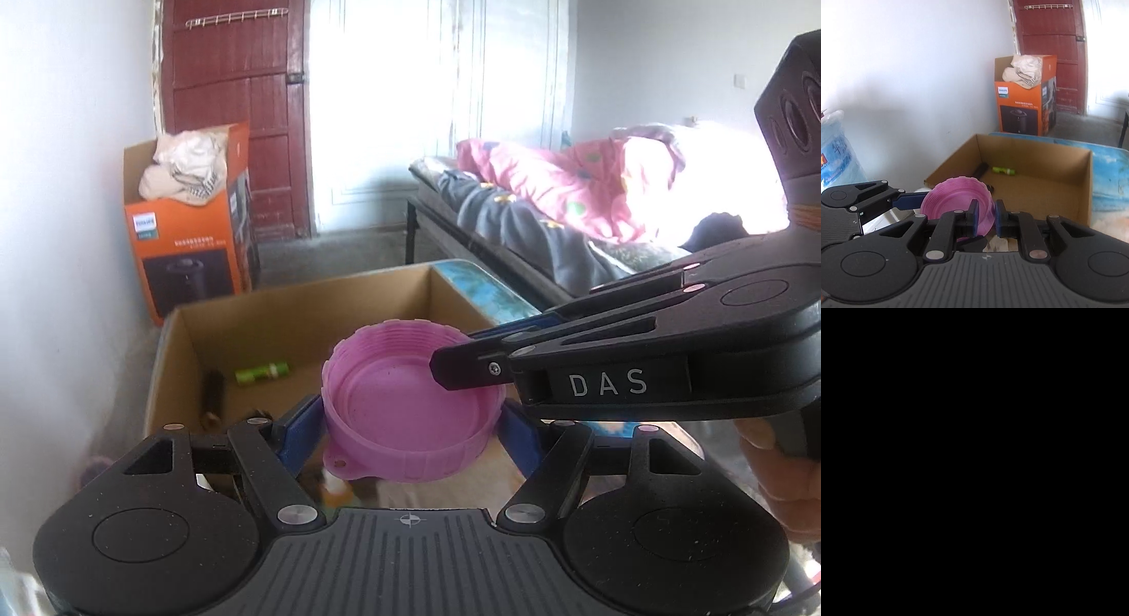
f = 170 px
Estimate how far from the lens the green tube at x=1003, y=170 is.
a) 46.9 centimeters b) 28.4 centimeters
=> a
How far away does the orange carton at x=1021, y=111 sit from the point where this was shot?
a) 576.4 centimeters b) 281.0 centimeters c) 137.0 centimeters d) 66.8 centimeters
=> c
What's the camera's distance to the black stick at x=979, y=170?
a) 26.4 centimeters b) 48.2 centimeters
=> b
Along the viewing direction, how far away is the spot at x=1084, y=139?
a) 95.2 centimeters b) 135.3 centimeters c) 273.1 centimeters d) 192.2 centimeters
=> b
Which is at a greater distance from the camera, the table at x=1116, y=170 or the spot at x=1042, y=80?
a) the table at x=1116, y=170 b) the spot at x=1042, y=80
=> b
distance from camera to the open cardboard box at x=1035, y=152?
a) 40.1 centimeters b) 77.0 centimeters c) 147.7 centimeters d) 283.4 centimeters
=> a
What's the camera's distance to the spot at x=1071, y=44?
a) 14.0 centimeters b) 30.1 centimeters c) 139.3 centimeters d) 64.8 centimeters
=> c
